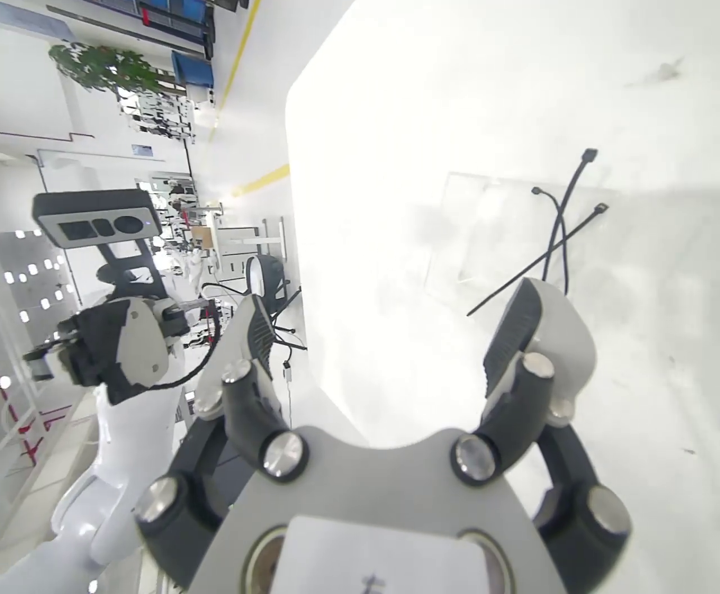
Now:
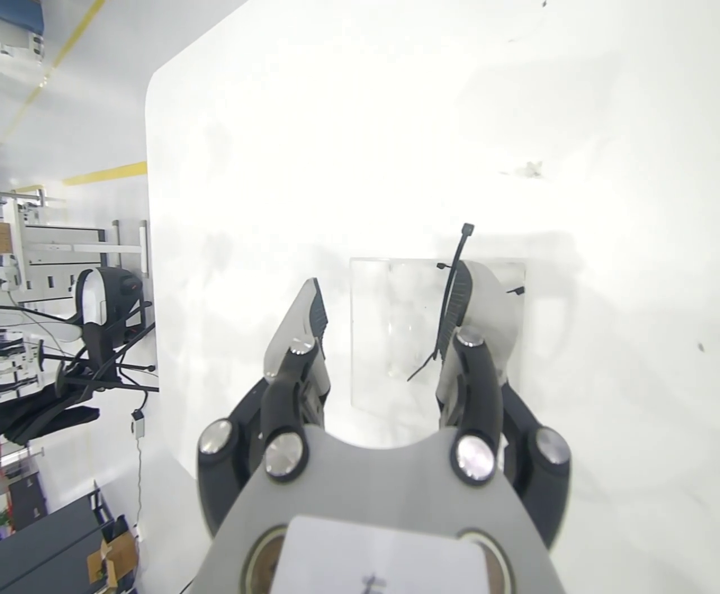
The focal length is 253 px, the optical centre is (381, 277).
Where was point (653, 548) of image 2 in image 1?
out of view
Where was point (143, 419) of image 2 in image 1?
[290, 368]
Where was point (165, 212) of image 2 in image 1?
[302, 200]
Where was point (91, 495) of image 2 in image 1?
hidden
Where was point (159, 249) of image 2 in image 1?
[300, 229]
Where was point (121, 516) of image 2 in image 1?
hidden
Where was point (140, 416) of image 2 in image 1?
[288, 366]
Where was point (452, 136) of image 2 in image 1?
[563, 60]
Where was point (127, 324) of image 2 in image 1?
[276, 297]
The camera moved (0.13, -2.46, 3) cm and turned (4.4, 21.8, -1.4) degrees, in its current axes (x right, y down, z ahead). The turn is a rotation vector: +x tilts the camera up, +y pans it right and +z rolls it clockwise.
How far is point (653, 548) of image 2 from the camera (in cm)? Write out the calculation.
Same point in image 1: out of view, so can't triangulate
Estimated depth ~ 11.7 cm
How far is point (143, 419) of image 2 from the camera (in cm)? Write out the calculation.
Same point in image 1: (290, 368)
Lens distortion: small
With the camera's turn undone = (290, 368) rotated by (-4.4, -21.8, 1.4) degrees = (146, 414)
Disparity in y = 414 - 419 = -5 px, too small to triangulate
Estimated depth ~ 246.0 cm
